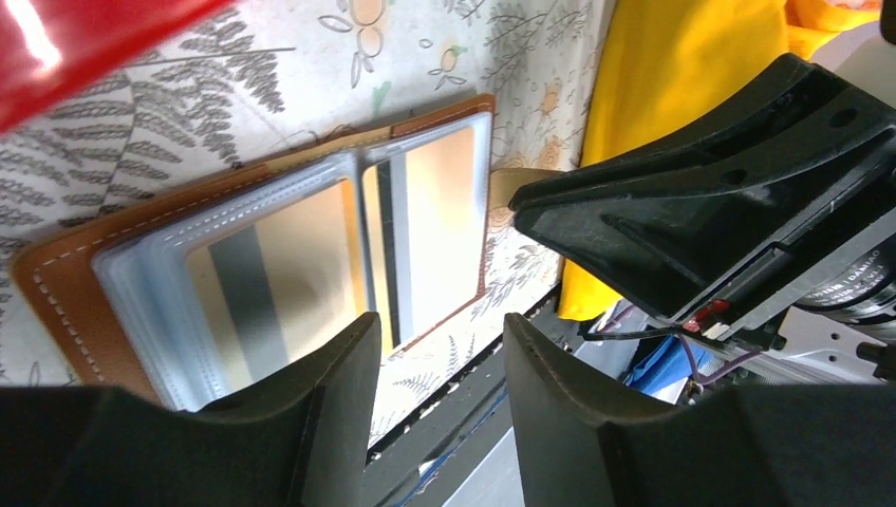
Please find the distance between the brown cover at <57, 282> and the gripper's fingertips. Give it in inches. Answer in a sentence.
The straight-line distance between the gripper tips and the brown cover is 3.9 inches.
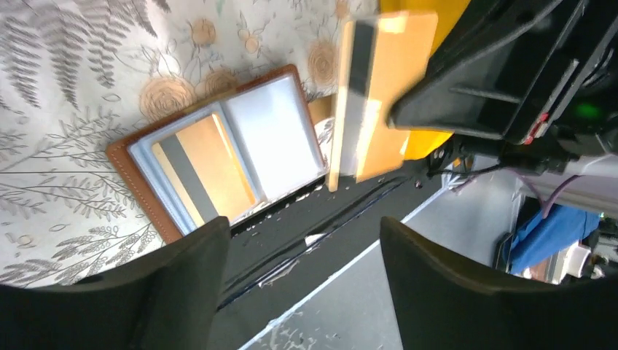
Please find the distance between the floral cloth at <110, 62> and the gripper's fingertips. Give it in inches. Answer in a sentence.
The straight-line distance between the gripper tips and the floral cloth is 6.3 inches.
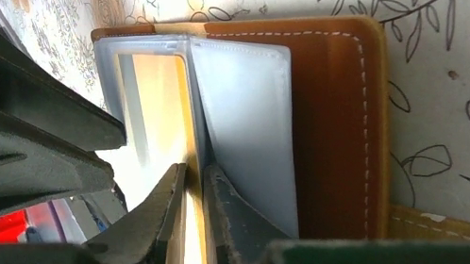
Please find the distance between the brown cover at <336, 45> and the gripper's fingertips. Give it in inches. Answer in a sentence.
The straight-line distance between the gripper tips and the brown cover at <336, 45> is 3.1 inches.
